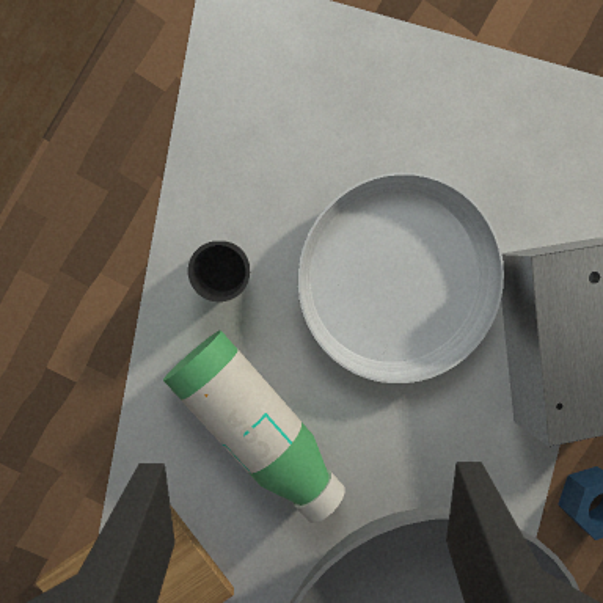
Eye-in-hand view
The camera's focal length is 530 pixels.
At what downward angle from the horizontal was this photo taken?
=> 81 degrees
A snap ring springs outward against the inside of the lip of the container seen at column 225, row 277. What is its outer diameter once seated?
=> 28 millimetres
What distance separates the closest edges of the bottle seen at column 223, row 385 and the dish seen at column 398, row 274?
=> 38 millimetres
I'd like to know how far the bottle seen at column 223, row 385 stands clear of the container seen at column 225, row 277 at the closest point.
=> 19 millimetres
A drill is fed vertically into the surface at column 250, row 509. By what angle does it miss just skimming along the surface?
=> 90 degrees
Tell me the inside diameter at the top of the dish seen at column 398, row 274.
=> 124 millimetres
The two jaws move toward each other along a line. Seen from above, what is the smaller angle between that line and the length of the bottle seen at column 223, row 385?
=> 51 degrees
